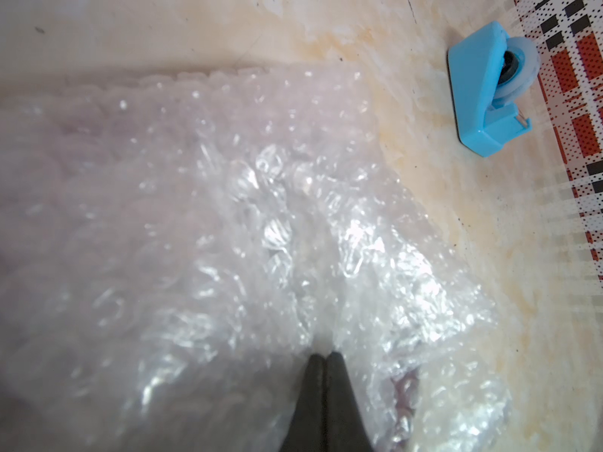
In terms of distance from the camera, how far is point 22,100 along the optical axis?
0.075 m

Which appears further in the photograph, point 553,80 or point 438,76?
point 553,80

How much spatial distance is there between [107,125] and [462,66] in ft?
0.855

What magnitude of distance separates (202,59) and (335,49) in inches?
3.13

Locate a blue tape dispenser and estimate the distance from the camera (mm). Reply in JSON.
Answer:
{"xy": [482, 95], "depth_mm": 199}

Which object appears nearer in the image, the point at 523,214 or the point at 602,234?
the point at 523,214

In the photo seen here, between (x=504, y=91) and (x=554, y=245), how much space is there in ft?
0.650

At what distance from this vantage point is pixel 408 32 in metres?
0.189

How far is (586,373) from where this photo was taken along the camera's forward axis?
264 mm

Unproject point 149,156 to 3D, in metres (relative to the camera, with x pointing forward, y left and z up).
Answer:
(0.082, 0.046, 0.020)

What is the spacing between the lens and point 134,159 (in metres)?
0.080

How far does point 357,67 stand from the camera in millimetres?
150

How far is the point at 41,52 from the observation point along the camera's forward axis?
7.9 centimetres

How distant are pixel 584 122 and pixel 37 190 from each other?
64.4 cm

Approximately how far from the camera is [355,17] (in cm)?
15.8

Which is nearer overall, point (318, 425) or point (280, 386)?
point (318, 425)

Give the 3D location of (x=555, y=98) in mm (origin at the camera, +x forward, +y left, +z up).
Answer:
(409, -448, 211)

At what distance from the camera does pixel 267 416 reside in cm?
8.9
